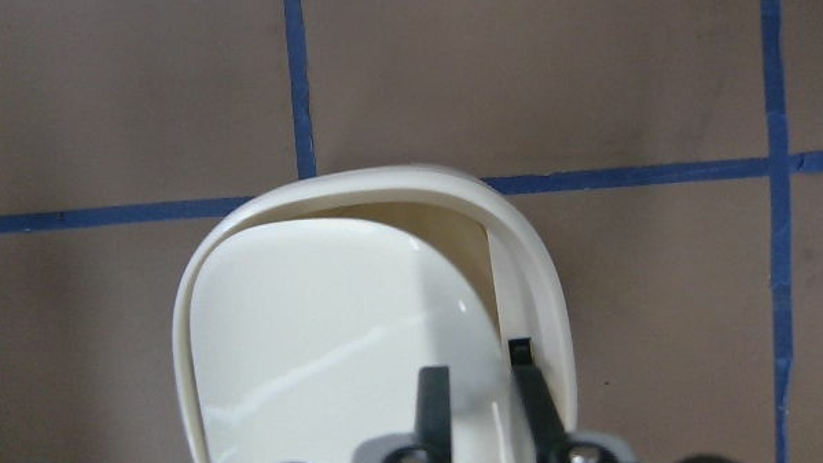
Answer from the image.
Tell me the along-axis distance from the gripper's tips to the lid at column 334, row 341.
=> 40 mm.
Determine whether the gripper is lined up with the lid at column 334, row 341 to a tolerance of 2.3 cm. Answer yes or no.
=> no
